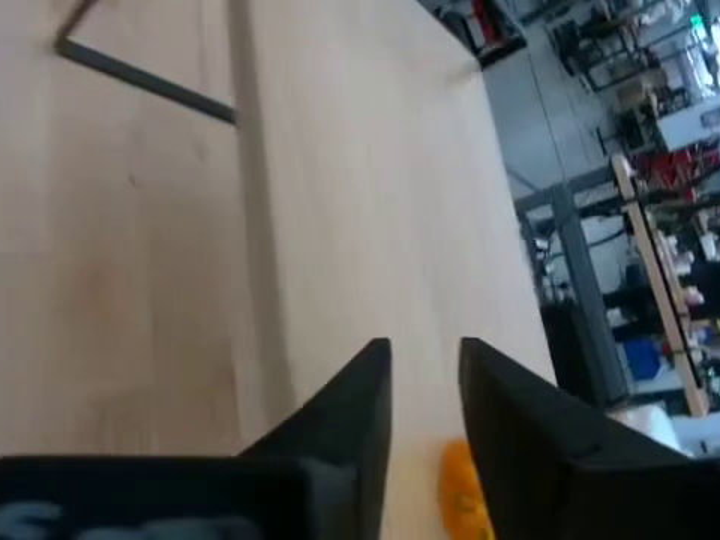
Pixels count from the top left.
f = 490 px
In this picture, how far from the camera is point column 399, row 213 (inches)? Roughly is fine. Roughly 7 inches from the viewpoint.
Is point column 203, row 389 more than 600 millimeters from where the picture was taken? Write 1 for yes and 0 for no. 0
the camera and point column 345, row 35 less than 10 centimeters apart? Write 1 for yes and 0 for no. 0
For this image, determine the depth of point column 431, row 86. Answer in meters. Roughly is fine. I'd say 0.25 meters.
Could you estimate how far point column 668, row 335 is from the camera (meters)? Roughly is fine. The camera is 2.11 meters from point column 668, row 335.
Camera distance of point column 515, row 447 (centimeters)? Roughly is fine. 7 centimeters or so.
